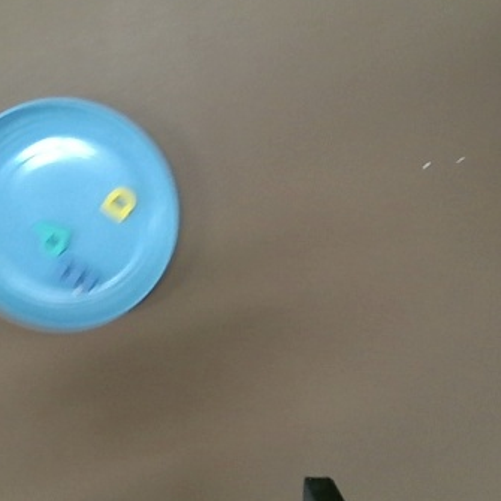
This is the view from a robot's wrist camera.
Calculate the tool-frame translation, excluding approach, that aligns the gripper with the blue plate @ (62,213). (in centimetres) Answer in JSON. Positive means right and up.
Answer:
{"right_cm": -8.6, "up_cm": 8.3}
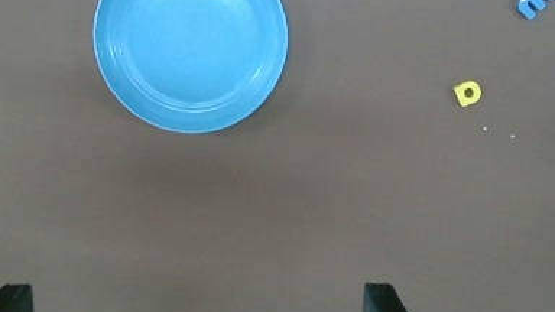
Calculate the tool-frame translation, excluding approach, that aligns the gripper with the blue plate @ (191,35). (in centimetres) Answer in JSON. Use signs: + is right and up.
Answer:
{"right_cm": -3.6, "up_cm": 7.6}
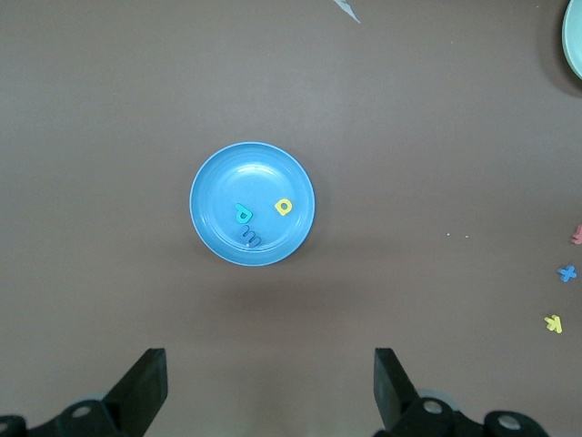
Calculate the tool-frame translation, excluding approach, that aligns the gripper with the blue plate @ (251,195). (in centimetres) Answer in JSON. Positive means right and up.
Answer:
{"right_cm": -5.9, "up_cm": 7.0}
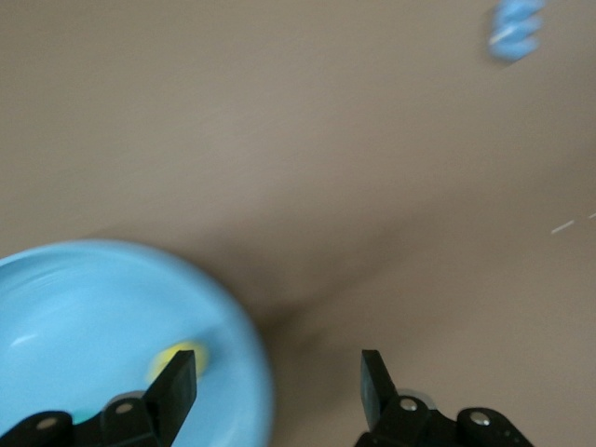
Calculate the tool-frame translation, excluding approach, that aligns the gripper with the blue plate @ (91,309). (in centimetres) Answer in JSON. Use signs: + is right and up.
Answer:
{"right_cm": -11.5, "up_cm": 0.8}
